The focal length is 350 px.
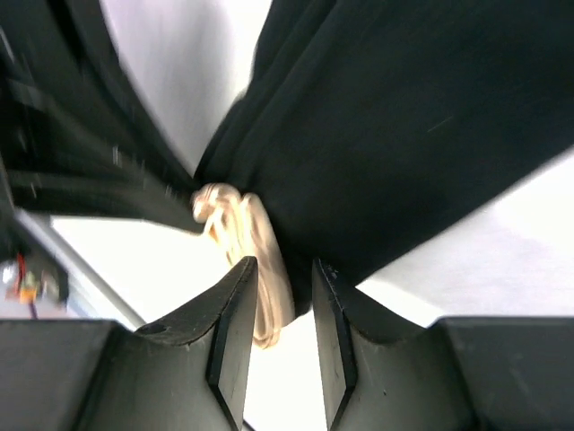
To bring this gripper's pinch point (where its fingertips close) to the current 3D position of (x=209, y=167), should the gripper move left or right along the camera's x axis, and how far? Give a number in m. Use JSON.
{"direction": "left", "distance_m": 0.035}

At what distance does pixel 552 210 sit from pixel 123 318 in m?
0.34

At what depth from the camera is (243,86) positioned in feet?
0.50

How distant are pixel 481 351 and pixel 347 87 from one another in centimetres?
11.1

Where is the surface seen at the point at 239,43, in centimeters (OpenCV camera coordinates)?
(-1.9, -7.1, 14.6)

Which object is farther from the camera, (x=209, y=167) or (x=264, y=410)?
(x=264, y=410)

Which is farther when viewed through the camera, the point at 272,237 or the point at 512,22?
the point at 272,237

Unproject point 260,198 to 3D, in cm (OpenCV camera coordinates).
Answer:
(-1.1, -0.7, 16.4)

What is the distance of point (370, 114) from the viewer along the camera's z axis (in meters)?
0.13

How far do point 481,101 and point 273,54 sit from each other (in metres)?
0.08

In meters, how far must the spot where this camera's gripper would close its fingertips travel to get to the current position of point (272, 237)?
0.01

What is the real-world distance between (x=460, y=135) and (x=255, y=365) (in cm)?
19.0

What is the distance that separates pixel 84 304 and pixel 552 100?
1.379ft

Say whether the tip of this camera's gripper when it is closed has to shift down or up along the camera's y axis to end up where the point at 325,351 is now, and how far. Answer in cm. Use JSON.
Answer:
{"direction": "down", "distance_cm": 2.2}

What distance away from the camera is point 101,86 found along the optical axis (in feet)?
0.42

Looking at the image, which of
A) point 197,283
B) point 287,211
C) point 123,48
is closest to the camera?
point 287,211

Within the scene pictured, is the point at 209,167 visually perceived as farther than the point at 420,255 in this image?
Yes

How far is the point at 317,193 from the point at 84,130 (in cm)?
9.0

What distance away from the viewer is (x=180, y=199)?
15.8 cm

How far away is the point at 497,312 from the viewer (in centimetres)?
12.9

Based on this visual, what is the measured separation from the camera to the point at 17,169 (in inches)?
5.19

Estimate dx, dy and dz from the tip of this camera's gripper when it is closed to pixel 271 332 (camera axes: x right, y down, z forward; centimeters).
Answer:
(-0.3, 3.5, 1.0)

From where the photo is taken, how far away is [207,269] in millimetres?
222

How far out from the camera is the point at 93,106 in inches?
4.86

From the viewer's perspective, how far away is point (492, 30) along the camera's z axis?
0.10 m

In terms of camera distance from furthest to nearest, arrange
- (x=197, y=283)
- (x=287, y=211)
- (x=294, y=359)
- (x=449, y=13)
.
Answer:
1. (x=197, y=283)
2. (x=294, y=359)
3. (x=287, y=211)
4. (x=449, y=13)

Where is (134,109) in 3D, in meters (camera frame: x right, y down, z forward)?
(-0.060, -0.042, 0.141)
